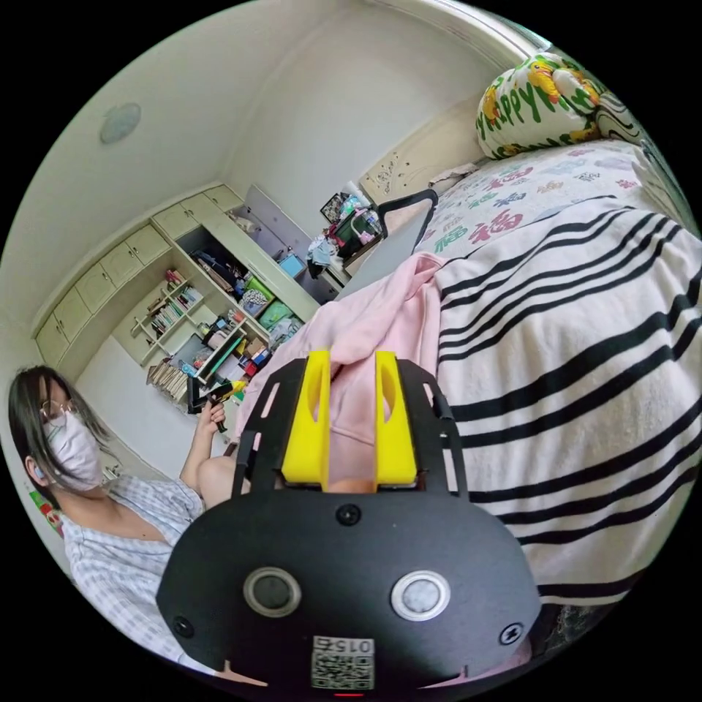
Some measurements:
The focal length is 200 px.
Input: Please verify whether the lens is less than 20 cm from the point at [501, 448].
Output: yep
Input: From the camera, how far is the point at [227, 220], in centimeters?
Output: I'd say 227.9 cm.
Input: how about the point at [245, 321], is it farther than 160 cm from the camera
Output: yep
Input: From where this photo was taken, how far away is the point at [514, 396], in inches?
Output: 4.4 in from the camera.
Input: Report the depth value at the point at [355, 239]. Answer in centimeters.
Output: The depth is 203.5 cm.
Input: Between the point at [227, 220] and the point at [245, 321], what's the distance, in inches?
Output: Around 62.4 in.
